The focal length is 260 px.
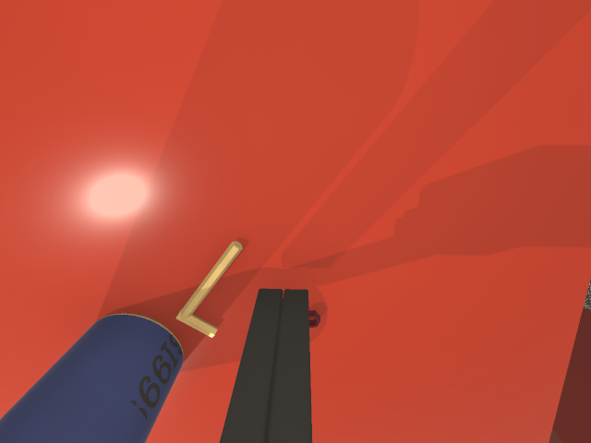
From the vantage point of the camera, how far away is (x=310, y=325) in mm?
166

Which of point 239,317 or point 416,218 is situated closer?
point 416,218

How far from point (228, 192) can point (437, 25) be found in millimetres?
118

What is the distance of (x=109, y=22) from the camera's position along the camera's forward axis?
109 mm

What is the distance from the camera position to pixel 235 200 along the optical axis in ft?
0.456

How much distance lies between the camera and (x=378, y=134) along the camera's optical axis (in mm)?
123

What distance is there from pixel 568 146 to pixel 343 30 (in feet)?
0.389

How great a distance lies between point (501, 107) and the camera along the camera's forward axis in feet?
0.384

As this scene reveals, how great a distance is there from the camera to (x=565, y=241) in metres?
0.142

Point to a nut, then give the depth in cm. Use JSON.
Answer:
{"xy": [315, 321], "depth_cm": 16.8}

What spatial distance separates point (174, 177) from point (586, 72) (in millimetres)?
193

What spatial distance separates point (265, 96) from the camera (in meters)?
0.118

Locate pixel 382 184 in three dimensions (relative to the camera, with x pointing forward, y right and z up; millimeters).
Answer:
(133, 45, 19)

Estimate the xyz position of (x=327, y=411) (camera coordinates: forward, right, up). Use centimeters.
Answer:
(20.8, 2.6, -15.2)

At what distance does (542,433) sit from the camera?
0.210 meters

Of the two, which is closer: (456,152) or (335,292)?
(456,152)

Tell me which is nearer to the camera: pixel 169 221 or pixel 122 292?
pixel 169 221

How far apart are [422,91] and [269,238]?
10.3 centimetres

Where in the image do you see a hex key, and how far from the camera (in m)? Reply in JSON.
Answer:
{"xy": [204, 289], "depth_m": 0.156}
